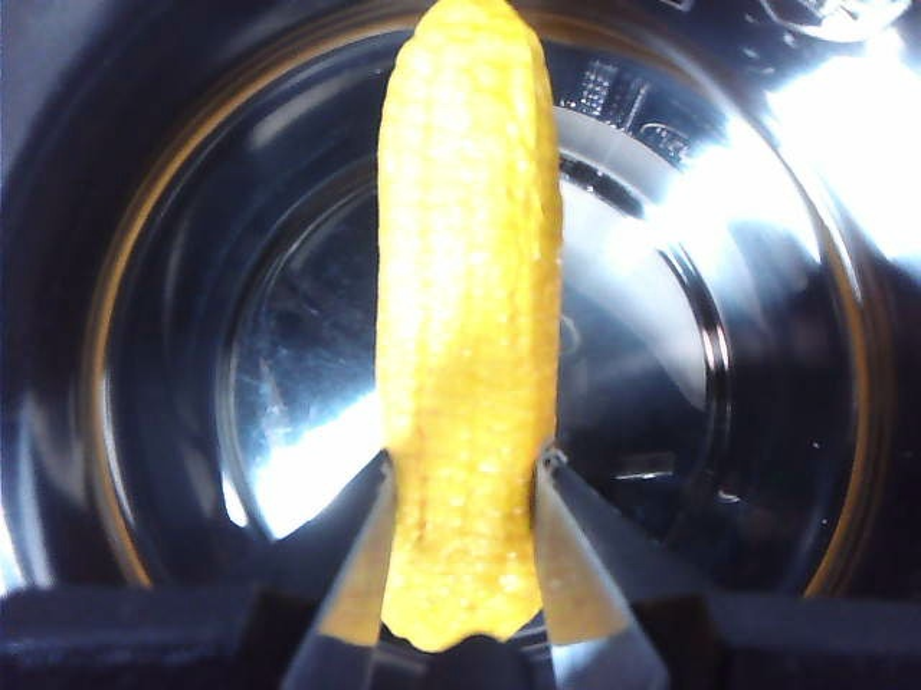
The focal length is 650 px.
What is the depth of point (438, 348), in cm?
12.6
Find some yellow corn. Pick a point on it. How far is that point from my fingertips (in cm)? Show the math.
Where the fingertips would meet: at (471, 467), depth ~ 13.4 cm
Yellow corn: at (468, 288), depth ~ 12.4 cm
Ahead = object depth - fingertip depth = 12.4 - 13.4 = -1.0 cm
Right of the fingertips ~ -0.1 cm
Down from the fingertips ~ -3.6 cm
Distance = sqrt(ahead**2 + right**2 + down**2) = sqrt((-1.0)**2 + (-0.1)**2 + (-3.6)**2) = 3.7 cm
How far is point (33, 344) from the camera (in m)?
0.133
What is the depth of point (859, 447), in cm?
15.4
